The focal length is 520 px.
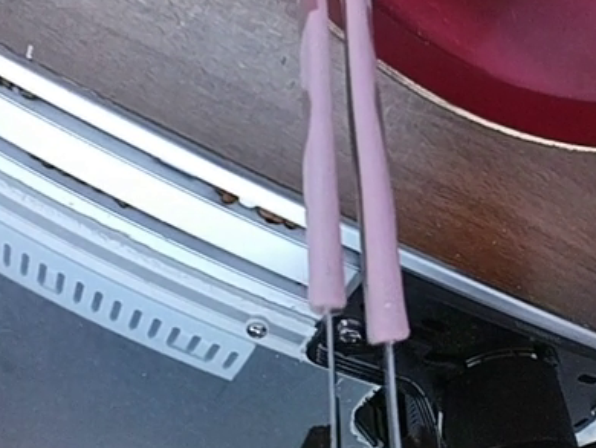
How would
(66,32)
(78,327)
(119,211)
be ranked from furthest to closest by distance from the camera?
(78,327), (119,211), (66,32)

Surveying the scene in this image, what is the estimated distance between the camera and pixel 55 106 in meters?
0.200

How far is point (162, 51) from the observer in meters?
0.181

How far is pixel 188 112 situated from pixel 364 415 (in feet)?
0.656

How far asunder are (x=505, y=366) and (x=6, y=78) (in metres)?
0.264

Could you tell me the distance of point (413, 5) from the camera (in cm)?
15.8

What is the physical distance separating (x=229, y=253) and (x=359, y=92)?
16.0 cm

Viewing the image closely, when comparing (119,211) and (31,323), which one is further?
(31,323)

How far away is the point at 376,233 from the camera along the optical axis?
80 millimetres

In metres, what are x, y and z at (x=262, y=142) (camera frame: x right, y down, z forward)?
(-0.014, -0.031, 0.200)

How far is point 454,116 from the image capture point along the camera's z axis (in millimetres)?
185

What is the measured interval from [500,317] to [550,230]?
0.054 metres

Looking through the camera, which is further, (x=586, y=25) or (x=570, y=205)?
(x=570, y=205)

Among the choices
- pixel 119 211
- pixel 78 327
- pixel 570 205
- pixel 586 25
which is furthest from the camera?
pixel 78 327

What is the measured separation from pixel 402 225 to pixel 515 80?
78 mm

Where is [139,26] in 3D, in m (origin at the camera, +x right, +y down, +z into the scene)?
(-0.060, -0.071, 0.176)

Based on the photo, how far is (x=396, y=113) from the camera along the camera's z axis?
18.7 cm

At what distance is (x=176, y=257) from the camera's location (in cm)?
23.9

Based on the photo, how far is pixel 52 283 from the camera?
25.8 cm

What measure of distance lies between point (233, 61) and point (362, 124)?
11.1cm

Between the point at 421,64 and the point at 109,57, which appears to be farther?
the point at 109,57

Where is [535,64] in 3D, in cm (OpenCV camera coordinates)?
(8.5, -5.6, 16.5)

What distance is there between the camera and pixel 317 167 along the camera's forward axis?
8.4 centimetres
